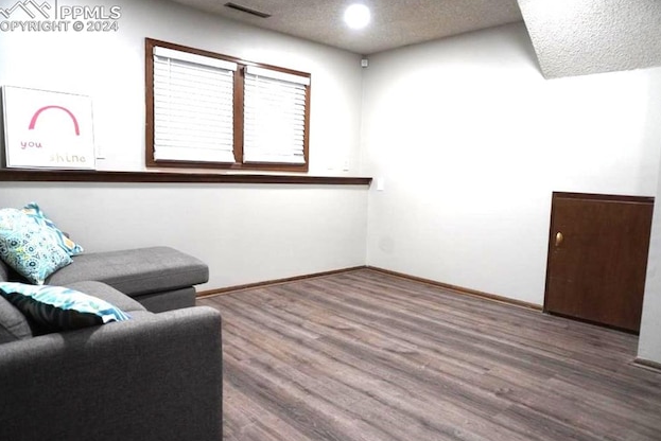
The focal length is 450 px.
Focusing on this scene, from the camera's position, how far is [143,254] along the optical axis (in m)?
3.18

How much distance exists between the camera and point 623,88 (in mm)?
3341

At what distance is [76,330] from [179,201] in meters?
2.53

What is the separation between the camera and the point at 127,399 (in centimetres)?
144

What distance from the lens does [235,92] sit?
4.10 metres

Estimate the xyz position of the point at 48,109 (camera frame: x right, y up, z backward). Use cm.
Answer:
(-195, 77, -311)

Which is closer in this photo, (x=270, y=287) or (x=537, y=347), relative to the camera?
(x=537, y=347)

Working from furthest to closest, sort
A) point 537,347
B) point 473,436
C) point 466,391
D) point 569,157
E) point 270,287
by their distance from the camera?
point 270,287
point 569,157
point 537,347
point 466,391
point 473,436

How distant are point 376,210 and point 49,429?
13.9ft

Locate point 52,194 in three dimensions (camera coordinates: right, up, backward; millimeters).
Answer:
(-1950, 182, -3153)

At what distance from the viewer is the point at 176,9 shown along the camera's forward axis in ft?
12.0

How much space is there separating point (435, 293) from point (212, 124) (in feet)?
8.54

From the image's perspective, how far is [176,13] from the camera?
3.68m

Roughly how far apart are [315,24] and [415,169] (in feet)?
5.70

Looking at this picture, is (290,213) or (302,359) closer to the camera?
(302,359)

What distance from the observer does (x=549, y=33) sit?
3.31 metres

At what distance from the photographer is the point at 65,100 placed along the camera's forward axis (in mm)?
3186

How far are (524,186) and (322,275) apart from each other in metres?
2.24

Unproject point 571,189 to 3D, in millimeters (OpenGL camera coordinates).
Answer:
(1946, 253, -3657)

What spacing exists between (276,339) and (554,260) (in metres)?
2.39

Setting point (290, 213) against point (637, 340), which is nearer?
point (637, 340)

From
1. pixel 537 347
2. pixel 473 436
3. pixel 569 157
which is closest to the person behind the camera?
pixel 473 436

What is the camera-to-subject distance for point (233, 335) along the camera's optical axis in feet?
10.0
